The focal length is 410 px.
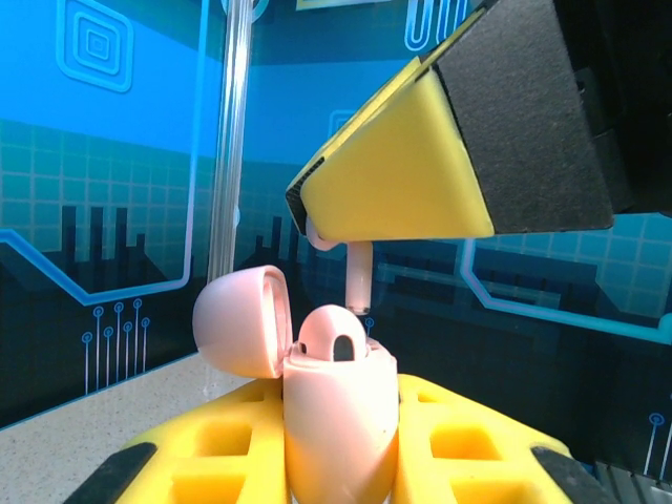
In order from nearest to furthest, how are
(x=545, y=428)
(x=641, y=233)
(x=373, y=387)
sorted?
(x=373, y=387)
(x=641, y=233)
(x=545, y=428)

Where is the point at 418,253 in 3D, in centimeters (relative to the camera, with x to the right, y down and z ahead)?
(14.3, 0.4, 70.9)

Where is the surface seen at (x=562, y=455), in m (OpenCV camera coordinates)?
(0.034, 0.030, 0.060)

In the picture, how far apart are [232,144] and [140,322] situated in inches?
15.36

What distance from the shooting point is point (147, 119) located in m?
0.688

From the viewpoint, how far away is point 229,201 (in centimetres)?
85.4

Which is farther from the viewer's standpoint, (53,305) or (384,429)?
(53,305)

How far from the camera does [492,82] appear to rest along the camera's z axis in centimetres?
7.8

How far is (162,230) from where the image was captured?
0.752 metres

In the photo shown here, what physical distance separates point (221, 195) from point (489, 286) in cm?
55.2

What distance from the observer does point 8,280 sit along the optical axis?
1.775 feet

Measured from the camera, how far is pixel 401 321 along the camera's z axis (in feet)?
2.395

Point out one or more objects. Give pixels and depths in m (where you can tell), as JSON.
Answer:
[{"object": "case", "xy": [342, 421], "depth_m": 0.063}, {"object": "pink earbud", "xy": [358, 276]}]

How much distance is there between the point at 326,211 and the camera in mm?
91

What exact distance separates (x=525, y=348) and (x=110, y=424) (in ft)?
2.057

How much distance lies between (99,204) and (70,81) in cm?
17.9

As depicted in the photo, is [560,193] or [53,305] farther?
[53,305]

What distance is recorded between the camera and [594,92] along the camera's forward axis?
9.3cm
